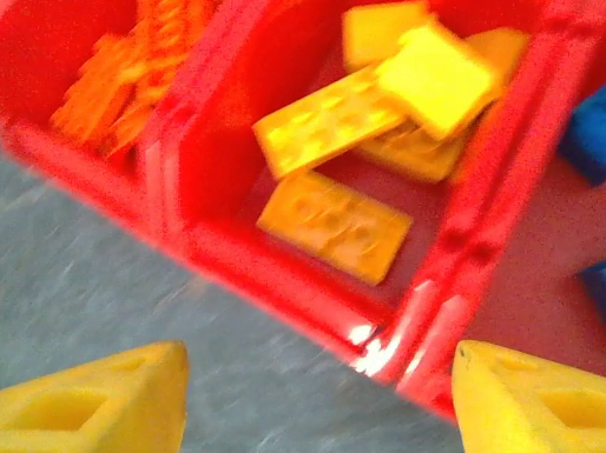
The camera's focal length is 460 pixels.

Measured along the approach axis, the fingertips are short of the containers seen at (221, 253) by 100 millimeters.
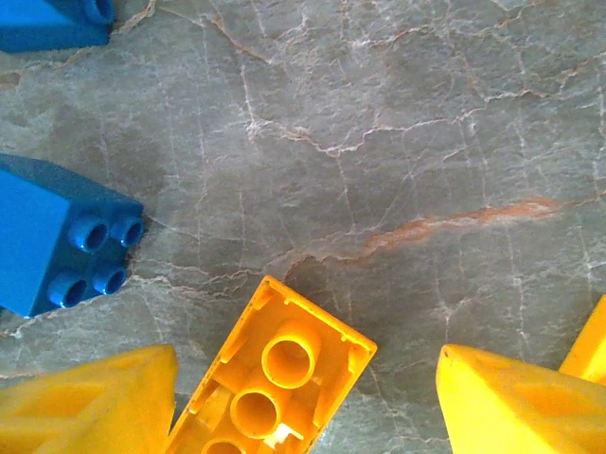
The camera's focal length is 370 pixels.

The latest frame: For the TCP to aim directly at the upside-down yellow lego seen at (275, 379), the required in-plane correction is 8 millimeters to the left and 4 millimeters down.
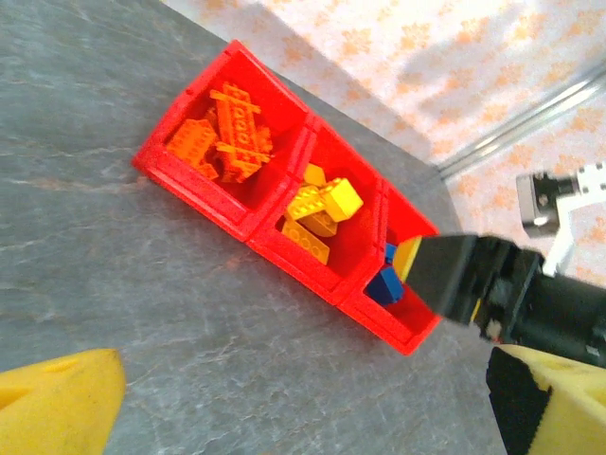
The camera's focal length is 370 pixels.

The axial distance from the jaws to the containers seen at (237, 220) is 241 millimeters.
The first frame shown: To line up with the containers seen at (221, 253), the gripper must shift left.
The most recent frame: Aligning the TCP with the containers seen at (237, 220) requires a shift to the left.
